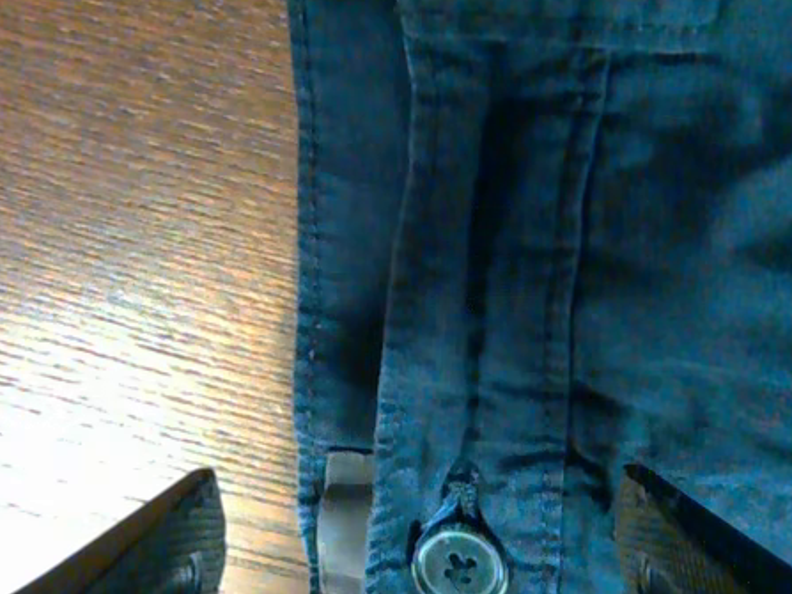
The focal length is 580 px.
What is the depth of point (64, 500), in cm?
12.9
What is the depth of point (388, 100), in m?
0.10
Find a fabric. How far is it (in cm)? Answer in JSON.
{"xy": [644, 167], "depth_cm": 9.6}
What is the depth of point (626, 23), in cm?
8.7
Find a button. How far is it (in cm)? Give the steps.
Pixel: (459, 568)
Opposite edges: (411, 567), (505, 567)
Size in pixels = 505 − 411 = 94 px
Physical size ≈ 1.8 cm
Distance = focal length × physical size / size in pixels = 580 × 1.8 / 94 = 11.1 cm
